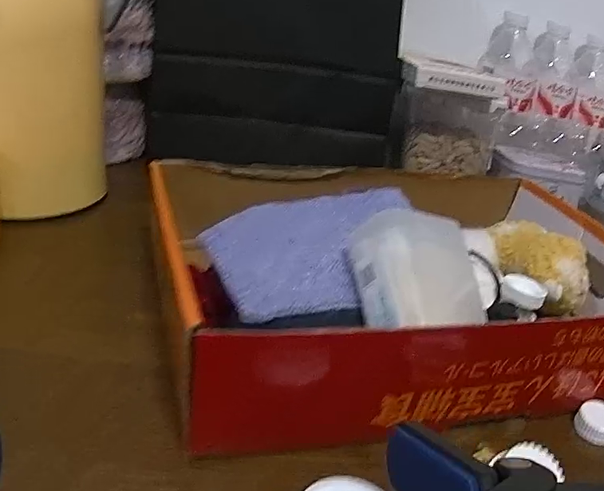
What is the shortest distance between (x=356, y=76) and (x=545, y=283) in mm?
321

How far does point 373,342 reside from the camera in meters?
0.243

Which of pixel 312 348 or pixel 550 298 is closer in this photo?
pixel 312 348

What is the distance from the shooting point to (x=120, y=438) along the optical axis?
25.6cm

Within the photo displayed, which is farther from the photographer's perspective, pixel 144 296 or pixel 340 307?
pixel 144 296

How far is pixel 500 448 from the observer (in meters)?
0.283

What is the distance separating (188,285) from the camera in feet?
0.828

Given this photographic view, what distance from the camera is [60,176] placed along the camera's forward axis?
0.466m

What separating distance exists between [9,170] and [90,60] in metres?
0.116

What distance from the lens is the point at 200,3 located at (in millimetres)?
566

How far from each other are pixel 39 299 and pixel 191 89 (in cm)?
31.6

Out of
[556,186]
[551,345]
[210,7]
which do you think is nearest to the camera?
[551,345]

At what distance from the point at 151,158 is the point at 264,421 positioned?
1.412 ft

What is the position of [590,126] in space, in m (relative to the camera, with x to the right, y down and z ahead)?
(0.375, -0.154, 0.688)

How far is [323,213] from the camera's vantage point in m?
0.358

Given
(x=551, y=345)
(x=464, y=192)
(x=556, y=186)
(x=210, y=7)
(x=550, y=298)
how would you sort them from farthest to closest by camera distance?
(x=556, y=186) → (x=210, y=7) → (x=464, y=192) → (x=550, y=298) → (x=551, y=345)

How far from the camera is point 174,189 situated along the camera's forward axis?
42.5 cm

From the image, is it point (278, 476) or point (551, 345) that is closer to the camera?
point (278, 476)

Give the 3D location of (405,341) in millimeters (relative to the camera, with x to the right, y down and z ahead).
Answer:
(45, 40, 248)

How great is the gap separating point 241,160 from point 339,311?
0.361 metres

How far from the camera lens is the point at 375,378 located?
0.254m

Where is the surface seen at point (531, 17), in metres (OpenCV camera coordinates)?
(0.304, -0.290, 0.684)

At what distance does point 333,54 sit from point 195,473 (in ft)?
1.506
